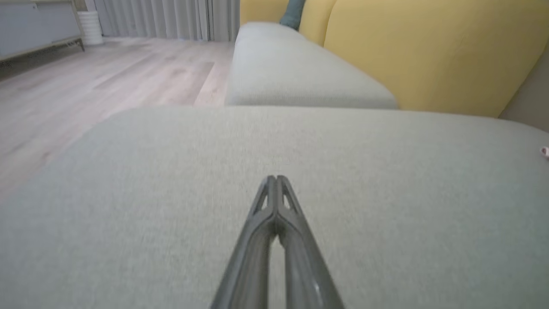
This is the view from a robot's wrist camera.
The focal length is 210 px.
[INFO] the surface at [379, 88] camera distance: 28 in
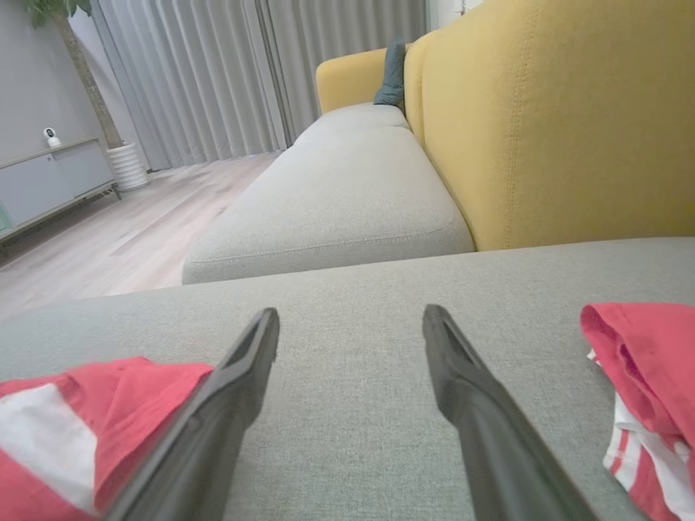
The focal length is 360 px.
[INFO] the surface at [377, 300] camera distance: 14 in
